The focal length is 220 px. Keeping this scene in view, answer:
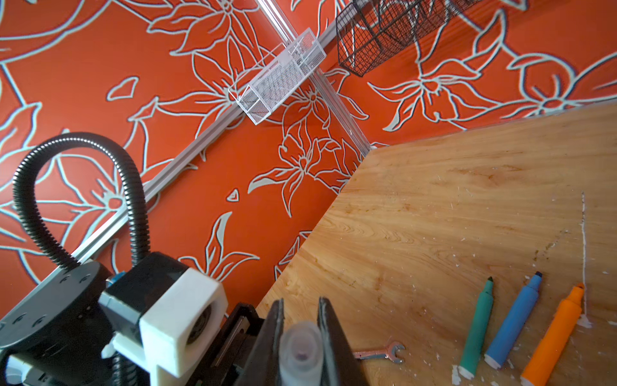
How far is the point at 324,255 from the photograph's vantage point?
0.588m

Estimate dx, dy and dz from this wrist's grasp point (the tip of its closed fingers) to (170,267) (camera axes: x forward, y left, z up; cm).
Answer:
(1.7, 6.7, 1.1)

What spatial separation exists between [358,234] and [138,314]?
0.515m

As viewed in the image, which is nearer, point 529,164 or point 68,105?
point 529,164

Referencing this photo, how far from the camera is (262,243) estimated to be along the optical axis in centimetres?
69.6

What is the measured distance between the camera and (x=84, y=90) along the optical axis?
0.502 m

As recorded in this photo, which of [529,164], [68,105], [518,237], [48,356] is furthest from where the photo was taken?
[68,105]

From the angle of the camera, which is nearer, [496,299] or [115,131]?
[496,299]

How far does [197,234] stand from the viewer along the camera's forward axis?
0.610m

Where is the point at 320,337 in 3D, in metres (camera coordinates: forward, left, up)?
(0.069, -0.006, -0.045)

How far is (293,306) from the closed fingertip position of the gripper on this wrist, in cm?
49.4

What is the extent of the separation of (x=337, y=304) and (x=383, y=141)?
1.871 feet

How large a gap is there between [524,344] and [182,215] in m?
0.682

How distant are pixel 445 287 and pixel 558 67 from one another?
430 millimetres

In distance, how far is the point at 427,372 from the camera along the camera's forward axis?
0.922 ft

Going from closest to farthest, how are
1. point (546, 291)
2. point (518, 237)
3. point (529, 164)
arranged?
point (546, 291)
point (518, 237)
point (529, 164)

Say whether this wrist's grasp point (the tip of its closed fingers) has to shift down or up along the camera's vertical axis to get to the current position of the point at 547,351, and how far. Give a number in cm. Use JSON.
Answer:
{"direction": "down", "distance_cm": 10.7}

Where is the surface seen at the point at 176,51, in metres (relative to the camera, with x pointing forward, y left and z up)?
(0.589, 0.339, 0.346)

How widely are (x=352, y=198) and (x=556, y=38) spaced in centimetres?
50.3

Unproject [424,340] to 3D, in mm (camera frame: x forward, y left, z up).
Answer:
(306, -175, -204)

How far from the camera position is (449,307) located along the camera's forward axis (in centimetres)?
31.3

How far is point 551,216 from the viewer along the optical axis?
1.000 ft

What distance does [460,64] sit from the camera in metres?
0.488

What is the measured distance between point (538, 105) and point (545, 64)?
0.265 feet

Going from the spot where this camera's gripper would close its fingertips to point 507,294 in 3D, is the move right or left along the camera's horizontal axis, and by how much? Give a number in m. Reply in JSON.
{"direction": "right", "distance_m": 0.269}

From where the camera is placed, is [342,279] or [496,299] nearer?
[496,299]

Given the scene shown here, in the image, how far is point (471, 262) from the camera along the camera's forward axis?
33.3 centimetres
